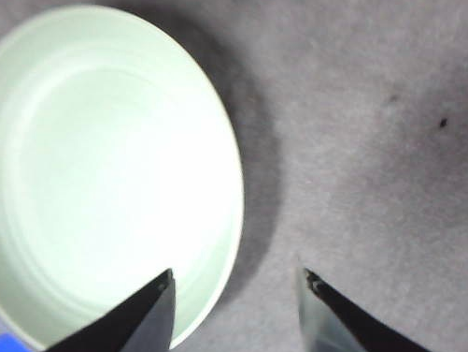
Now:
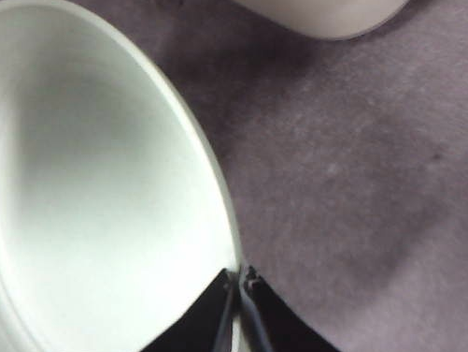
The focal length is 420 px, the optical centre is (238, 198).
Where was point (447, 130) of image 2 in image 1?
[404, 65]
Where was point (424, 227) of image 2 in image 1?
[387, 183]
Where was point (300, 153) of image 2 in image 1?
[241, 113]
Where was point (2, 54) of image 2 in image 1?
out of view
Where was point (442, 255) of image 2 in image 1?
[409, 212]
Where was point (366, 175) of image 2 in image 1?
[317, 130]
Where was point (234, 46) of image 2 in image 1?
out of view
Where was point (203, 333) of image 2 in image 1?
on the gripper
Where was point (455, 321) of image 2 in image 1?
[430, 287]
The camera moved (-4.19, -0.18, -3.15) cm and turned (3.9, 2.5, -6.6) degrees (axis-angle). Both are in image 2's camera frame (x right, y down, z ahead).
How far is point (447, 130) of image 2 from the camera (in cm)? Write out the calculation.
Same point in image 1: (404, 65)
Lens distortion: small
Corrected for the turn = (404, 65) rotated by (-3.9, -2.5, 6.6) degrees = (393, 116)
Parallax in x = 393 - 447 = -54 px
Pixels from centre = 393 - 238 = 155 px
Depth = (focal length · move right - pixels from centre · move ahead) / parallax = (420 · (-4.19) - 155 · (-3.15)) / (-54) = (-1759.8 - (-488.25)) / (-54) = -1271.55 / (-54) = 23.5 cm
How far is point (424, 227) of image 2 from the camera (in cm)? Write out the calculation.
Same point in image 1: (387, 183)
Lens distortion: small
Corrected for the turn = (387, 183) rotated by (-3.9, -2.5, 6.6) degrees = (366, 228)
Parallax in x = 366 - 424 = -58 px
Pixels from centre = 366 - 238 = 128 px
Depth = (focal length · move right - pixels from centre · move ahead) / parallax = (420 · (-4.19) - 128 · (-3.15)) / (-58) = (-1759.8 - (-403.2)) / (-58) = -1356.6 / (-58) = 23.4 cm
